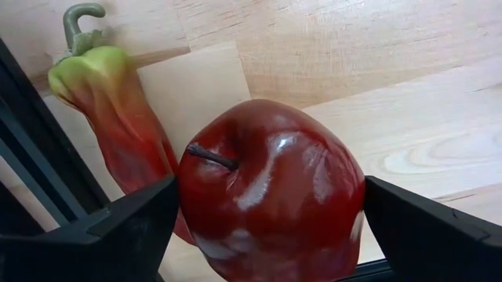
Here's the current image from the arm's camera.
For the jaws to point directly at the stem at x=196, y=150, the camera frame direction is up.
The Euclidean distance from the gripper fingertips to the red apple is 1 in.
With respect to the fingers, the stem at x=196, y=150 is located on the left.
